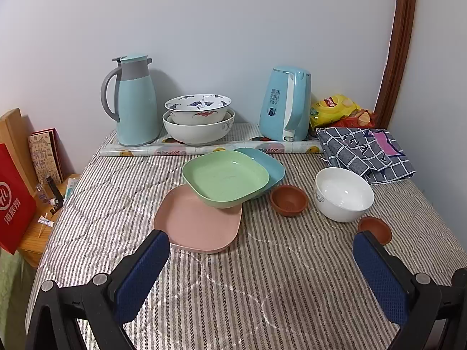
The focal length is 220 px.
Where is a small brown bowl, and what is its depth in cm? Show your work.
Position in the image: (289, 200)
Endpoints: (270, 200), (308, 200)
Size in the image = 308 − 270 = 38 px
Physical size ≈ 7.2 cm
Depth = focal length × physical size / size in the image = 220 × 7.2 / 38 = 41.7 cm
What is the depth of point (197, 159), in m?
0.42
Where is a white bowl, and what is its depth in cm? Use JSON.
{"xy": [343, 194], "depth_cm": 43.1}
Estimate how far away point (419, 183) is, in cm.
62.7
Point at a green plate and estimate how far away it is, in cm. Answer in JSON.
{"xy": [226, 176], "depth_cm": 42.3}
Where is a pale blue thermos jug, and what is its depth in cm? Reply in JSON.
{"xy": [135, 101], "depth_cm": 47.0}
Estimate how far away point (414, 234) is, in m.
0.38
